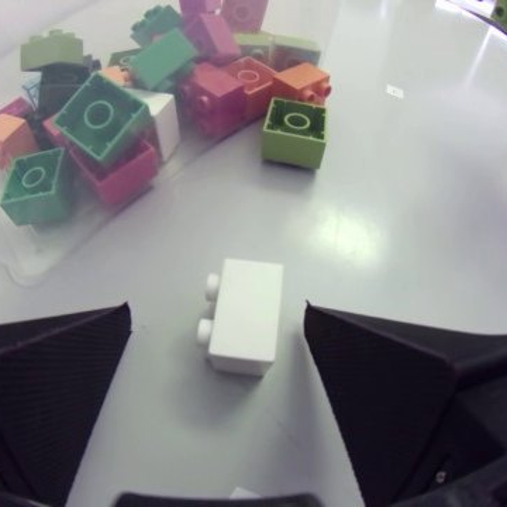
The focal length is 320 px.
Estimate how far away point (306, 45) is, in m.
0.166
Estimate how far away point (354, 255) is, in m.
0.134
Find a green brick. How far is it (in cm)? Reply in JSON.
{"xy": [293, 130], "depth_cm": 15.2}
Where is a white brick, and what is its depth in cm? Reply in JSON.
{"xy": [247, 316], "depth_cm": 8.6}
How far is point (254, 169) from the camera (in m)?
0.165
